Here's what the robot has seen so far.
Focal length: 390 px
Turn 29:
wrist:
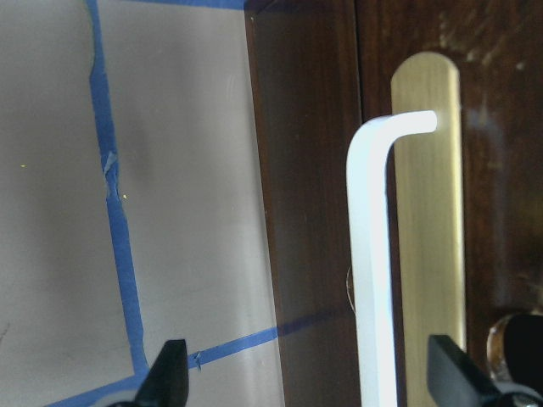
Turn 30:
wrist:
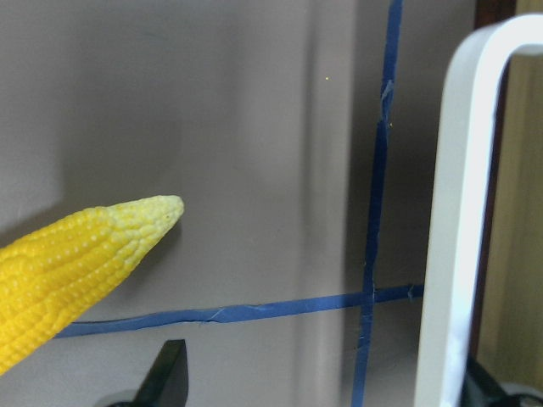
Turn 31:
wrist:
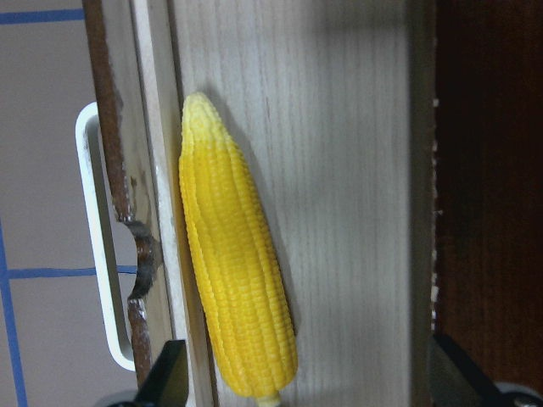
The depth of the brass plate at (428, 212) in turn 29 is 5.8 inches.
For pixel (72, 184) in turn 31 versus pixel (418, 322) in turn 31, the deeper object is pixel (72, 184) in turn 31.
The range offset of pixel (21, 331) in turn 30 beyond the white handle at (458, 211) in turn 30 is 1.4 inches.
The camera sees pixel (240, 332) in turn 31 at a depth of 7.0 inches.
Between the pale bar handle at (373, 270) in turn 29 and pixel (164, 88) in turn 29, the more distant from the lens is pixel (164, 88) in turn 29.
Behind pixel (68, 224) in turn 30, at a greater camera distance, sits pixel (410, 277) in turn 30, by 4.5 inches.
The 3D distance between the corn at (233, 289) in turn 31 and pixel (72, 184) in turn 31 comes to 10.8 inches.
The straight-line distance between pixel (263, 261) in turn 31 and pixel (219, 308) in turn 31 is 1.1 inches.
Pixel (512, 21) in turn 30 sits 4.6 inches from the camera.
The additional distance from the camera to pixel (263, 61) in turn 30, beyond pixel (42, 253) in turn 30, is 2.3 inches.
